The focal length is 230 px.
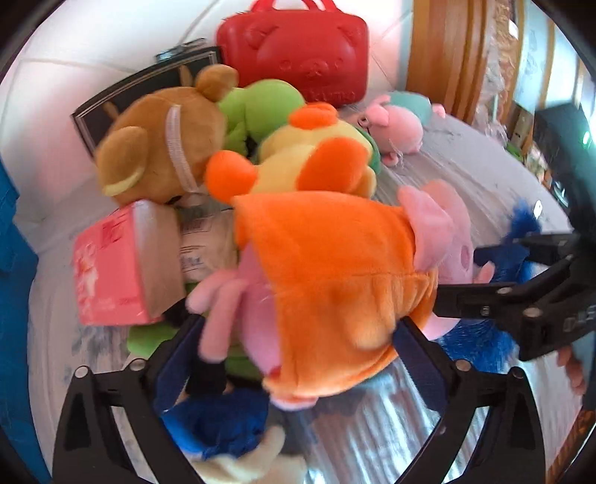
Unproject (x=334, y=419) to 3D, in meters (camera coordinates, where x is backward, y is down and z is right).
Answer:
(-0.127, 0.118, 0.026)

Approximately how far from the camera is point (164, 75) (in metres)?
0.24

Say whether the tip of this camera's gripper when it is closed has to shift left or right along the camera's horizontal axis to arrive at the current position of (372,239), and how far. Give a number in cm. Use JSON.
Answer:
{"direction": "right", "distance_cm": 3.4}

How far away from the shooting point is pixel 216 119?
16.0 cm

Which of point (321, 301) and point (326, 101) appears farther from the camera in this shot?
point (326, 101)

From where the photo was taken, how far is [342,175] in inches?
5.34

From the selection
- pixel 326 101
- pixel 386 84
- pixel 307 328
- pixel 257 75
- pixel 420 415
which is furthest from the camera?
pixel 386 84

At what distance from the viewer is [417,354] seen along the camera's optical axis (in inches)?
3.08

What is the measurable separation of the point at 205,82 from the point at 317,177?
0.13m

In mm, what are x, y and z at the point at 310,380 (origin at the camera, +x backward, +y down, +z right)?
(-88, 56, 6)

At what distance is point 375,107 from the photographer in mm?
249

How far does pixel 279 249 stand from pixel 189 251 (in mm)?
114

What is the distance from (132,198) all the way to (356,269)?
0.538 ft

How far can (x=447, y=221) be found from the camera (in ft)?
0.36

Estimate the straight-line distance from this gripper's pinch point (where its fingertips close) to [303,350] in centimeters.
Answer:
4.4

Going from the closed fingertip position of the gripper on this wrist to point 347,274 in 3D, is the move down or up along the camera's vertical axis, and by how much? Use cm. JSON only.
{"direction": "up", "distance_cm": 2.6}

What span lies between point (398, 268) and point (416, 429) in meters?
0.13

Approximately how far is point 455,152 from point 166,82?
20.48 inches

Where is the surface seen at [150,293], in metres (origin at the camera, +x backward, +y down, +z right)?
(-0.131, 0.029, -0.100)

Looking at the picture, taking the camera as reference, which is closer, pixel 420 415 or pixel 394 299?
pixel 394 299

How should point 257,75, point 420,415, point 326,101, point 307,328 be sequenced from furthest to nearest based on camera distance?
point 326,101
point 257,75
point 420,415
point 307,328

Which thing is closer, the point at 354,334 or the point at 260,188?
the point at 354,334

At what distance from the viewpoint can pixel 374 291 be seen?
9.2 cm

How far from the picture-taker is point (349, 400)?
13.5cm

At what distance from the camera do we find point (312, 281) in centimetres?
8.8

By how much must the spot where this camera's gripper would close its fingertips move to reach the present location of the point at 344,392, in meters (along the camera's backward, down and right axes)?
(-0.009, 0.066, 0.035)

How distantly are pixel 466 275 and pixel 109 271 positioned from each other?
25.8 centimetres
